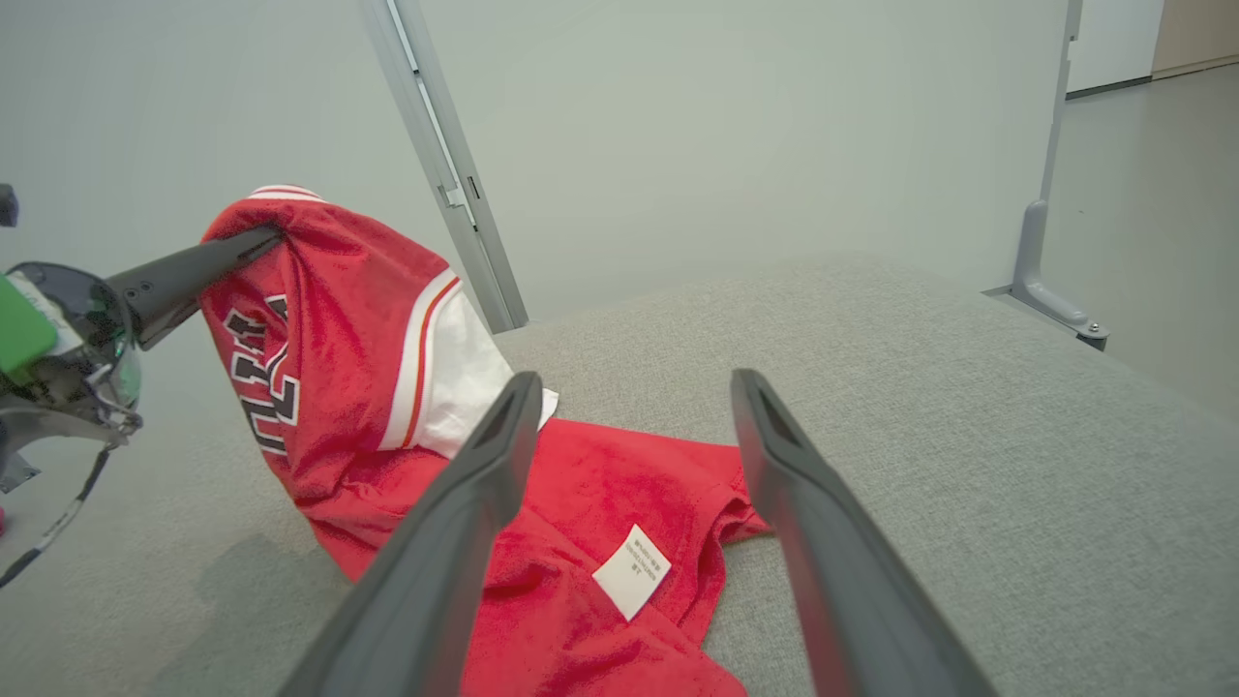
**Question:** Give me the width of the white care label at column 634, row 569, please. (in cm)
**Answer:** 3.2 cm

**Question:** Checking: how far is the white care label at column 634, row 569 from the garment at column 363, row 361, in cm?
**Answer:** 17.4 cm

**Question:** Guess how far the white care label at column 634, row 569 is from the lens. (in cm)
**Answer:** 22.4 cm

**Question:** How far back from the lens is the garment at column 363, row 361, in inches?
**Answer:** 9.9 in

